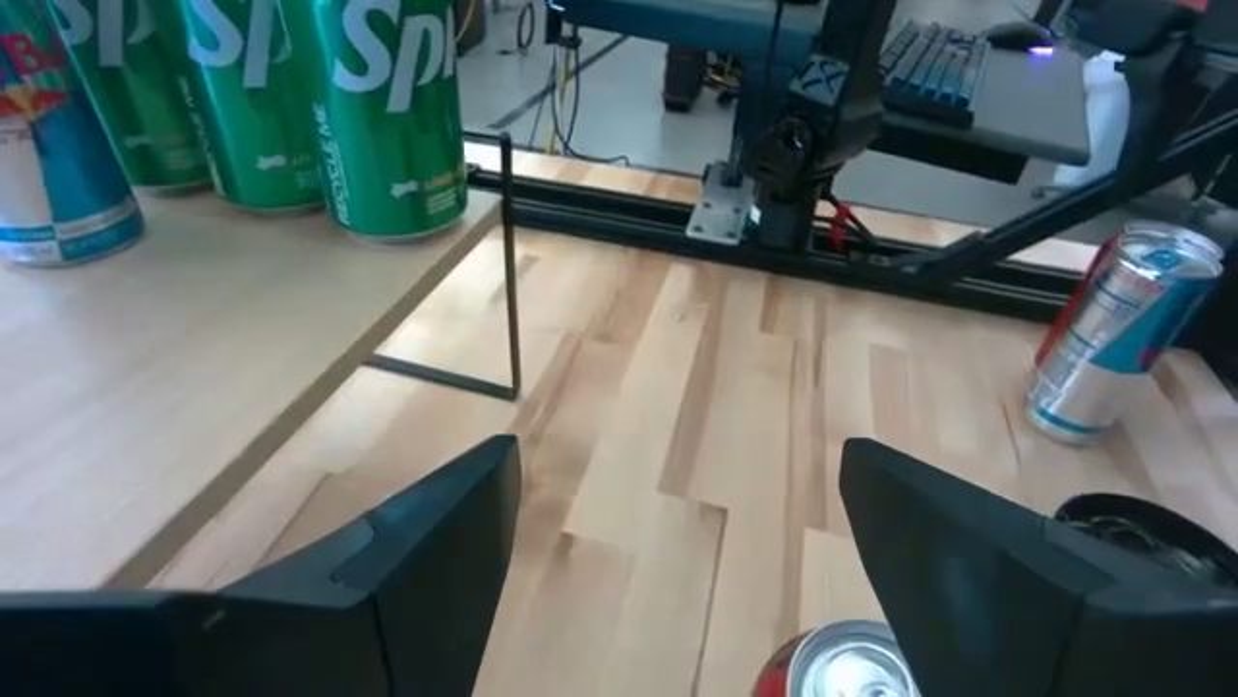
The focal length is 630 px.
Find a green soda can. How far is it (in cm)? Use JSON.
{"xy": [376, 45], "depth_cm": 23.6}
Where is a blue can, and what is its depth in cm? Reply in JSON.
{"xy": [70, 215], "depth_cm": 25.1}
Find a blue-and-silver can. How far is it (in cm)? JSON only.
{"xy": [1157, 270], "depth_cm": 35.6}
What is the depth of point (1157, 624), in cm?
5.0
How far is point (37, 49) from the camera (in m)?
0.23
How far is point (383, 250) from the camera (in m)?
0.29
